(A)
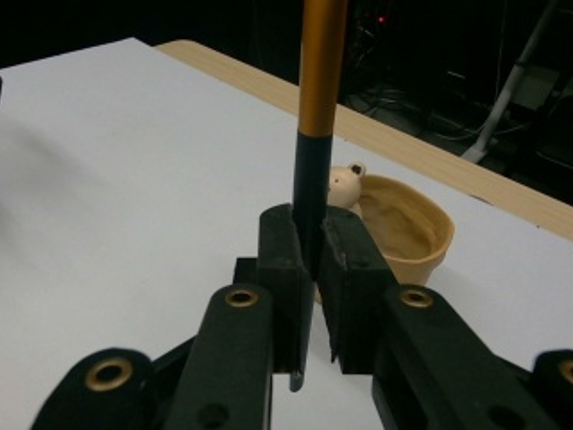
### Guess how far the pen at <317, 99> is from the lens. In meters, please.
About 0.082 m from the camera.

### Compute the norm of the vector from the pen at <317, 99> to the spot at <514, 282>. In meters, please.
My estimate is 0.285 m.

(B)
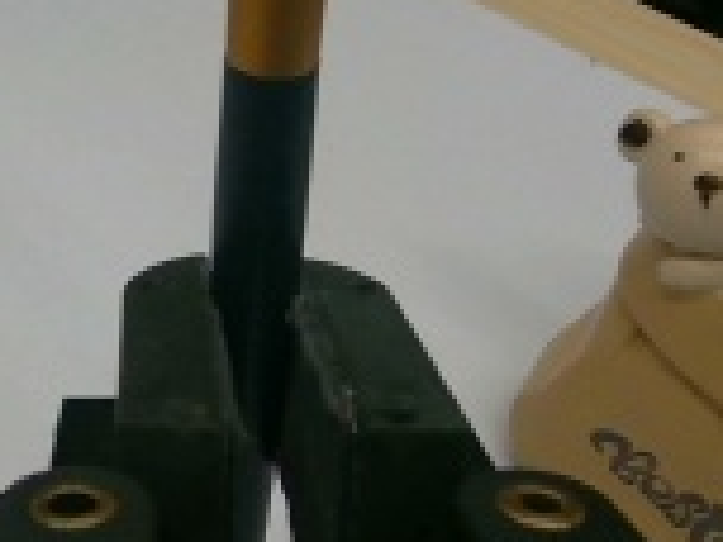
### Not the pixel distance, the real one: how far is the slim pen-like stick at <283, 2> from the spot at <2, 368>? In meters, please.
Just about 0.191 m.

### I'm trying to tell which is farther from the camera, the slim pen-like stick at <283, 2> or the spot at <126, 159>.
The farther one is the spot at <126, 159>.

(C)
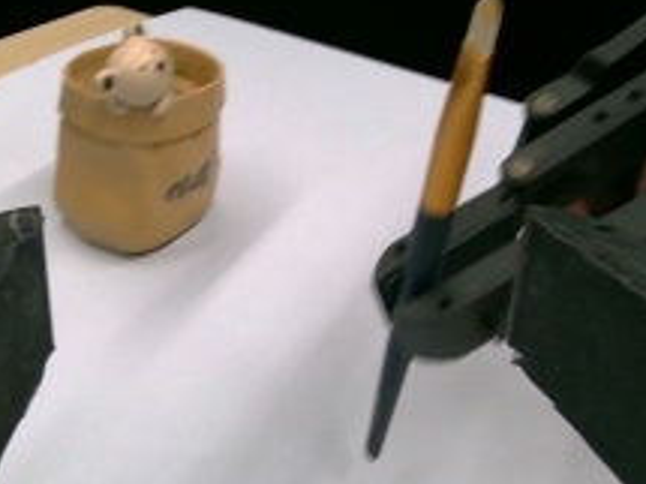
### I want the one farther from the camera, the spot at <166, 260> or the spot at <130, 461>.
The spot at <166, 260>.

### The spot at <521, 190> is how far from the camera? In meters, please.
Maybe 0.176 m.

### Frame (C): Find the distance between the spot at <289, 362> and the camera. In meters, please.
Around 0.271 m.

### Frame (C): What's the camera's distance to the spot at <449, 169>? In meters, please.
0.141 m from the camera.

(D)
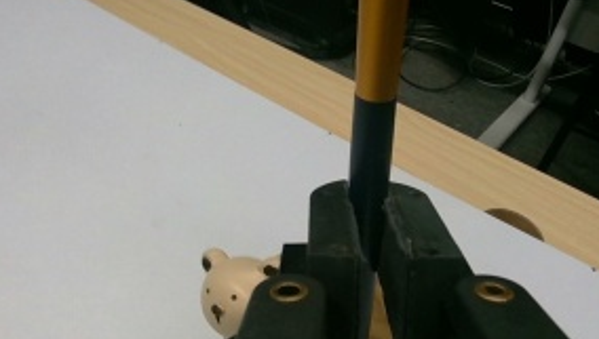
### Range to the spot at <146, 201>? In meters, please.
About 0.294 m from the camera.

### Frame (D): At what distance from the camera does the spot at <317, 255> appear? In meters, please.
About 0.076 m from the camera.

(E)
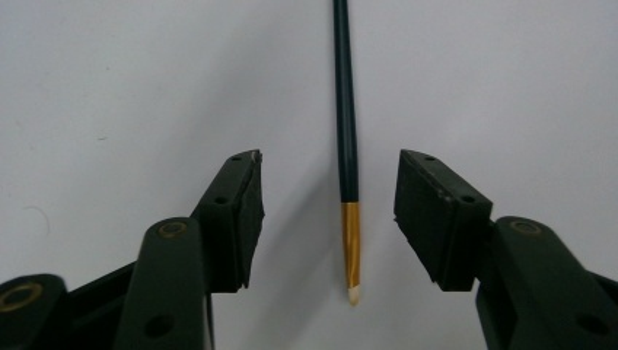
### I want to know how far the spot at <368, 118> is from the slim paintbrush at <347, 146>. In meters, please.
0.016 m

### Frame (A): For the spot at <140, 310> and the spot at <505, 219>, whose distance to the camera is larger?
I'd go with the spot at <505, 219>.

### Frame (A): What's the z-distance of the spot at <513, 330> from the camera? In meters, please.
I'd say 0.270 m.

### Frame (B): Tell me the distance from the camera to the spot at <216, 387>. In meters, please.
The spot at <216, 387> sits about 0.080 m away.

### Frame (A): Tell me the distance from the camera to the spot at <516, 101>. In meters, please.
Maybe 1.439 m.

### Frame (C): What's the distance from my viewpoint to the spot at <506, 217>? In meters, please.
Depth: 0.171 m.

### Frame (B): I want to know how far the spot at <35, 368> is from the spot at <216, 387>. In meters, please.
0.185 m

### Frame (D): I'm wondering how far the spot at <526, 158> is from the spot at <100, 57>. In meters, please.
1.280 m

